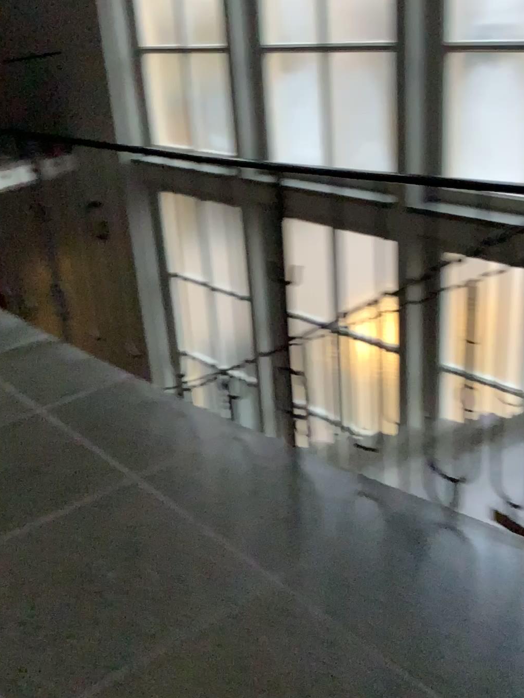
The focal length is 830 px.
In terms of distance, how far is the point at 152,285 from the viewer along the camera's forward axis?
114 inches

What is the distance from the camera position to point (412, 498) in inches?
93.6

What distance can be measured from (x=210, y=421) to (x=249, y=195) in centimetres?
83

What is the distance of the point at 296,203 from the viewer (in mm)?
2370

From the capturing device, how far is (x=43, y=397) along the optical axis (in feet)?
10.2

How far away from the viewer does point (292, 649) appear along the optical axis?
6.06ft

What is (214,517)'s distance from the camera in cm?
233

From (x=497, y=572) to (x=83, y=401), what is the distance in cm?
164

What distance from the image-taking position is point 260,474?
2.52 m

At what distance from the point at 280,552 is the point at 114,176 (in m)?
1.50

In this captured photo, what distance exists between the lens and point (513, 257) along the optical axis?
6.43ft

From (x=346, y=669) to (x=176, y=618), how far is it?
16.7 inches

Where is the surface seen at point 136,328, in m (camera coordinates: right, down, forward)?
(-0.47, -0.08, 3.09)

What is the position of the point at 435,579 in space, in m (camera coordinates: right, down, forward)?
(0.42, 0.56, 2.03)

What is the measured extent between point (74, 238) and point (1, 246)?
0.94 m

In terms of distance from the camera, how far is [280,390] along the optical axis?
2601mm

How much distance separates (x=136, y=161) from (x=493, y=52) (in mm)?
2576

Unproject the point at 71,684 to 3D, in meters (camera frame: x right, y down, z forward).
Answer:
(-0.41, 0.73, 1.78)
